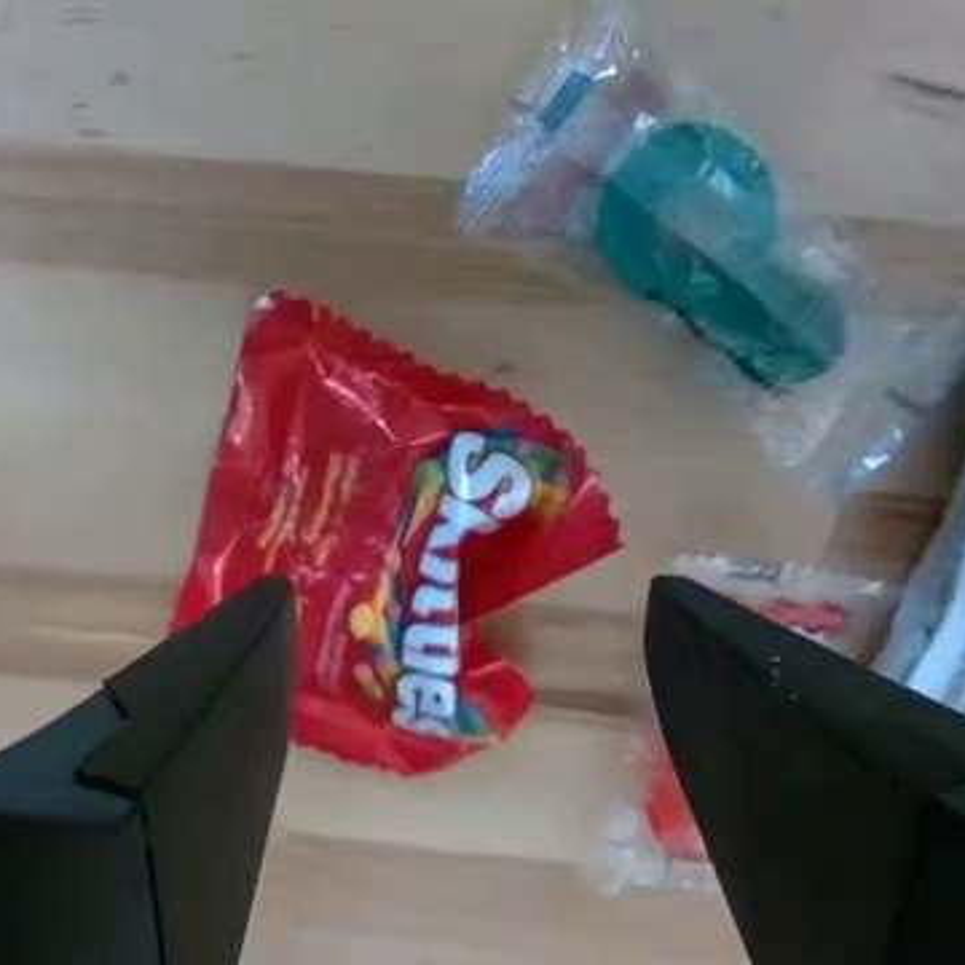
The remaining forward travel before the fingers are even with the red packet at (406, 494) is 1.3 inches.
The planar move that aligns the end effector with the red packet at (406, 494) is 0.5 inches to the left and 0.2 inches up.
